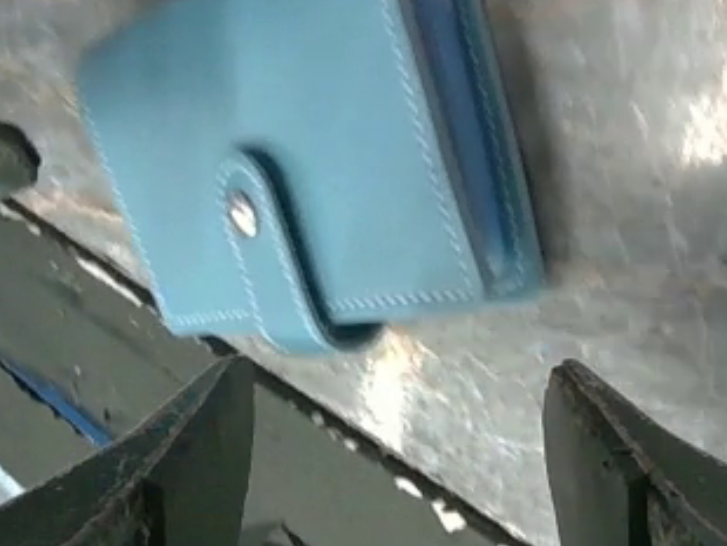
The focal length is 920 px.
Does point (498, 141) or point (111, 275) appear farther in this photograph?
point (111, 275)

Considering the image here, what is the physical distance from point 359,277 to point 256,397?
0.080m

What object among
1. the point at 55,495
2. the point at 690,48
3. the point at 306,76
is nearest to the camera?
the point at 55,495

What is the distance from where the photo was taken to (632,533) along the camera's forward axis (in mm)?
92

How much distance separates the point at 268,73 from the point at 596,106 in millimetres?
61

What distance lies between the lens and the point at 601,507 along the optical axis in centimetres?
10.7

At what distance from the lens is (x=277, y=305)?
18.9 centimetres

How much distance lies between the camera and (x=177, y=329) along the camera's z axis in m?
0.225

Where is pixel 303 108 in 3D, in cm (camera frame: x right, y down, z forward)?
(-1.1, -3.0, 16.9)

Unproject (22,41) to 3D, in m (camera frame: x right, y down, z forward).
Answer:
(-0.099, -0.068, 0.272)

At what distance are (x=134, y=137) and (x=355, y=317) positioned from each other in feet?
0.232

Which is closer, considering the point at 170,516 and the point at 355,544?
the point at 170,516

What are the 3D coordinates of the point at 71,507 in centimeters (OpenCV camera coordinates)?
(-2.8, 2.3, 9.0)

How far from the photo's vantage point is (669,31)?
139mm

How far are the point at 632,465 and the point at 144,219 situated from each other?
0.487 ft

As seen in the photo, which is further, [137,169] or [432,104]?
[137,169]

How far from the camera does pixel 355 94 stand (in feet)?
0.523

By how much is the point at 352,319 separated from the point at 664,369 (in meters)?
0.059

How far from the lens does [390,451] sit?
212mm

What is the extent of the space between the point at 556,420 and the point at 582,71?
0.191 ft

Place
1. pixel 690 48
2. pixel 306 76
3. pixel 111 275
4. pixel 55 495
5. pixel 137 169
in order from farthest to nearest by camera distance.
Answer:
pixel 111 275 → pixel 137 169 → pixel 306 76 → pixel 690 48 → pixel 55 495

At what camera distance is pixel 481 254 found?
0.155 m

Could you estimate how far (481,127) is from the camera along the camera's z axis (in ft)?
0.511
